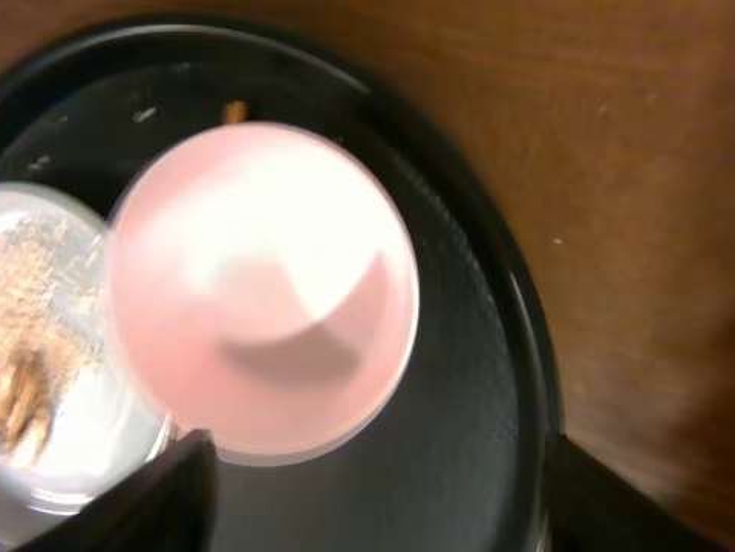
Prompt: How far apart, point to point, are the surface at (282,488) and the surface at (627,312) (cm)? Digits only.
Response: 17.4

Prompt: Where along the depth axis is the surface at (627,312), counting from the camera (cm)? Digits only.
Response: 19.8

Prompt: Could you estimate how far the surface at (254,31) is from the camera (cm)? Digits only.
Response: 20.8

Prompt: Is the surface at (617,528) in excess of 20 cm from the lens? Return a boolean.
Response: False

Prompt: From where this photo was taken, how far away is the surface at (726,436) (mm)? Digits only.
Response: 190

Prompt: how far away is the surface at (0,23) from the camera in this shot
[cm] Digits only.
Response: 27.2

